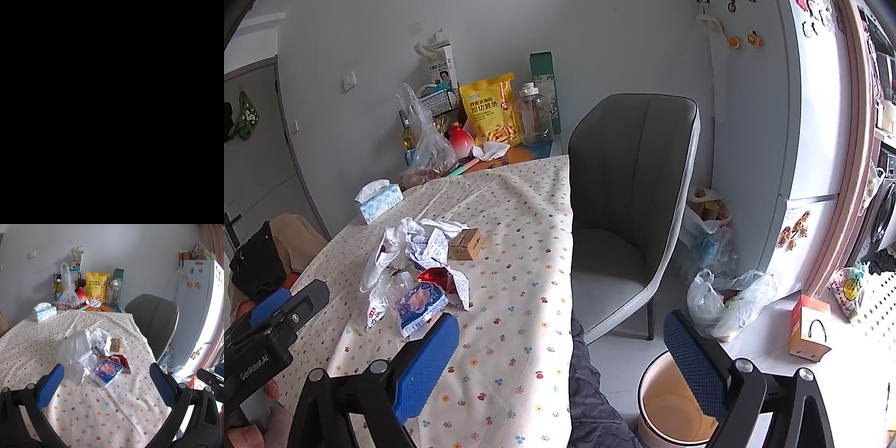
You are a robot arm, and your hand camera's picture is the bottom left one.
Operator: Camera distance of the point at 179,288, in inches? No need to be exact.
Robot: 39 inches.
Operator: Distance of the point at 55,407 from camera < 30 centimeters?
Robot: Yes.
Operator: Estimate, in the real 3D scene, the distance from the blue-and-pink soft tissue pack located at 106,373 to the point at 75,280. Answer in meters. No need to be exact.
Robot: 0.92 meters.
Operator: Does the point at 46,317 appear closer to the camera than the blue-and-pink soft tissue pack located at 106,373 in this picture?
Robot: No.
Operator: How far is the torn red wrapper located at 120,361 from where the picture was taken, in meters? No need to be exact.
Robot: 0.28 meters.
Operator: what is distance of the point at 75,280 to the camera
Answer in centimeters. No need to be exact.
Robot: 85 centimeters.
